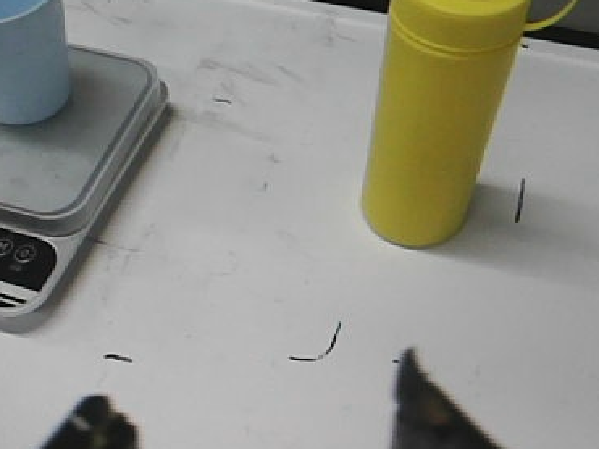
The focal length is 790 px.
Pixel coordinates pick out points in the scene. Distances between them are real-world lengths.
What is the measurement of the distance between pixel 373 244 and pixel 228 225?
88mm

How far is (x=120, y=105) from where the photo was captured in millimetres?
492

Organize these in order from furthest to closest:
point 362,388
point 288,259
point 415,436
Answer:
point 288,259, point 362,388, point 415,436

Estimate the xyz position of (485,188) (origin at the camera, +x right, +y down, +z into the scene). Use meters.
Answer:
(0.116, -0.023, 0.510)

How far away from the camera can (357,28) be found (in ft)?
2.006

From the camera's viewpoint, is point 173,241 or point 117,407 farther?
point 173,241

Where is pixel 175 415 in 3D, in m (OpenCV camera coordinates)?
(-0.063, 0.097, 0.400)

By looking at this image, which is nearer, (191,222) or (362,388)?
(362,388)

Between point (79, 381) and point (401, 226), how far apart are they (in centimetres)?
19.9

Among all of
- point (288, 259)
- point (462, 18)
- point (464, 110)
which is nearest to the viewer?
point (462, 18)

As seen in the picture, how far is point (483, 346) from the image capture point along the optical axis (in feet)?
1.429

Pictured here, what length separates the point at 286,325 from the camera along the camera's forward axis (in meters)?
0.438

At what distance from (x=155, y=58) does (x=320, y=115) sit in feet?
0.433

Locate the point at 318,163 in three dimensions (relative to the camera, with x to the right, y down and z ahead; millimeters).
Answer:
(12, -39, 518)

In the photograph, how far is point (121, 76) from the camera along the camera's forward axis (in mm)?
509

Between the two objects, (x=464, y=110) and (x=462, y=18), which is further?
(x=464, y=110)

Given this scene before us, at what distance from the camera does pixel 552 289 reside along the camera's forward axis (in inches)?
18.16

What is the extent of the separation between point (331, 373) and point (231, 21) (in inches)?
12.18

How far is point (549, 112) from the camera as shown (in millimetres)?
558

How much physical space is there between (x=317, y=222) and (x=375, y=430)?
138mm

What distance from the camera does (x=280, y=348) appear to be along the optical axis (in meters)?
0.429

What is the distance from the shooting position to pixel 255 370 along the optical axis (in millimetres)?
419

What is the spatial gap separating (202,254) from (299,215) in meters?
0.066
